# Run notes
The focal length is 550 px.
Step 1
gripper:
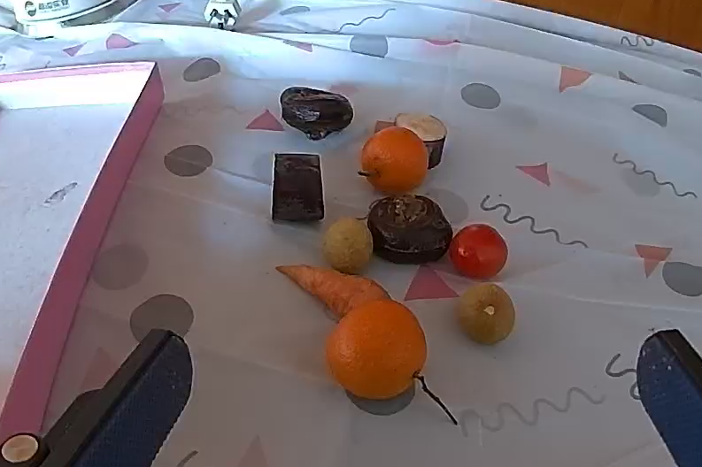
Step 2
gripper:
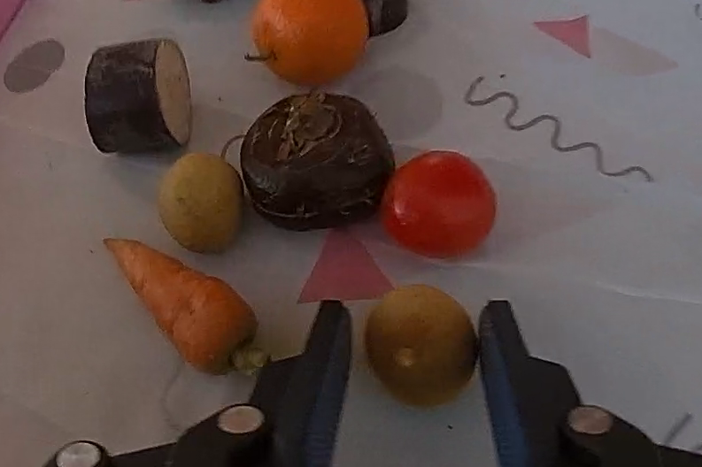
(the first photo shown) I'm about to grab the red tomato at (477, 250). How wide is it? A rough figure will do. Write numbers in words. thirty millimetres
